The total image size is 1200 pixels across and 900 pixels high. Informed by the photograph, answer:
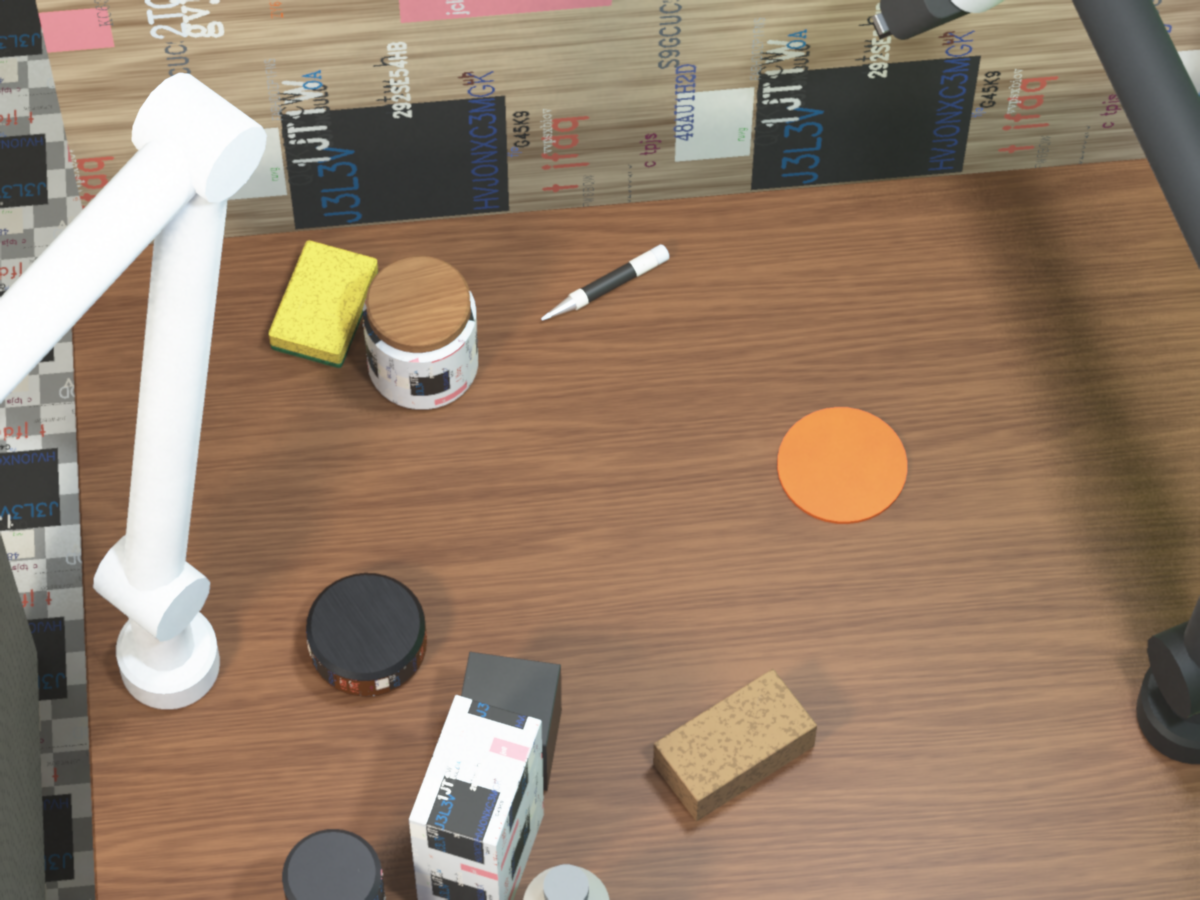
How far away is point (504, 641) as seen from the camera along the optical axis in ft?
8.82

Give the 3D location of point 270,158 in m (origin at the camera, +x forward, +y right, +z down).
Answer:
(3.100, -0.273, -0.241)

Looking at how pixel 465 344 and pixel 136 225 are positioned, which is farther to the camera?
pixel 465 344

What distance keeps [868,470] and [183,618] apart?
52.7 cm

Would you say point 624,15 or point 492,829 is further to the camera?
point 624,15

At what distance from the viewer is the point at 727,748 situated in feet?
8.56

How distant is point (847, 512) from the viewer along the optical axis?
2.73 meters

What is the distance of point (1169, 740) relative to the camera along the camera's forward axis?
103.21 inches

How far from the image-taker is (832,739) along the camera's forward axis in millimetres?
2654

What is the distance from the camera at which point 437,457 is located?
276.1cm

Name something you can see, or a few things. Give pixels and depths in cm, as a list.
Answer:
- box [734, 744]: 261.1 cm
- jar [420, 332]: 270.0 cm

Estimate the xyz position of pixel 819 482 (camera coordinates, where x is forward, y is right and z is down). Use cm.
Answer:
(274.7, 16.1, 2.4)

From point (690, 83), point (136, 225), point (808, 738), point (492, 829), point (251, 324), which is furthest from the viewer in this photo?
point (690, 83)

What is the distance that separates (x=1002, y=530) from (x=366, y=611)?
0.47 m

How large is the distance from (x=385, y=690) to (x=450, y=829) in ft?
0.77

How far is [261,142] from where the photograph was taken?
87.55 inches

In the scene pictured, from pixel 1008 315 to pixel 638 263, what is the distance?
0.28m

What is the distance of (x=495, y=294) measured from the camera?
9.275 ft
